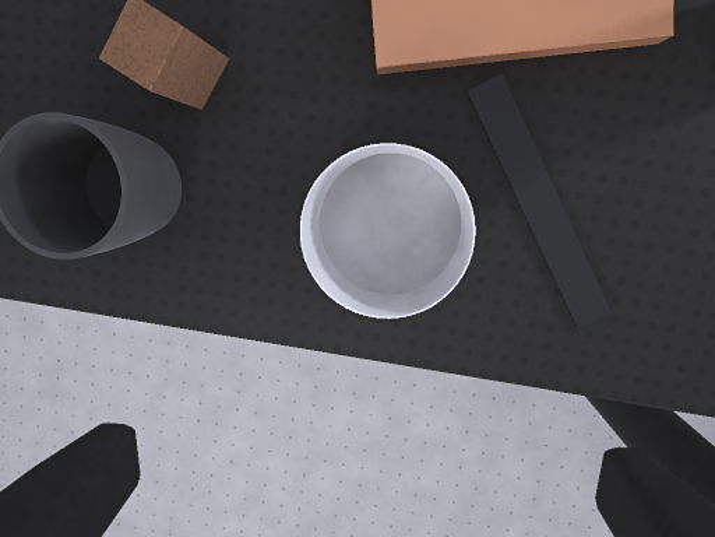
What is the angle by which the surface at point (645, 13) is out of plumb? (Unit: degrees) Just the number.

90

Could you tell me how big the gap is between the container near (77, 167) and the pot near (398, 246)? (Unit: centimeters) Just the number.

10.5

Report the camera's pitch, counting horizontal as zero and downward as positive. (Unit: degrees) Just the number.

80

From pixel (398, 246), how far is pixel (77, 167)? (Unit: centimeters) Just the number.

25.5

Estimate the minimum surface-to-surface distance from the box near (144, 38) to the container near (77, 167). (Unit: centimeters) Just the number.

3.6

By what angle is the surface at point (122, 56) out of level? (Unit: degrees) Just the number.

0

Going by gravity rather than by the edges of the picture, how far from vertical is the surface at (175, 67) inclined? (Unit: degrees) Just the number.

0

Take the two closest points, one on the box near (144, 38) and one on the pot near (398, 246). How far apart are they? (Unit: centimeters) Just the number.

11.4

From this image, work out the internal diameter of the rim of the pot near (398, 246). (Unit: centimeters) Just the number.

11.2

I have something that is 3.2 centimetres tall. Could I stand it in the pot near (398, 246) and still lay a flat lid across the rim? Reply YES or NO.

YES.

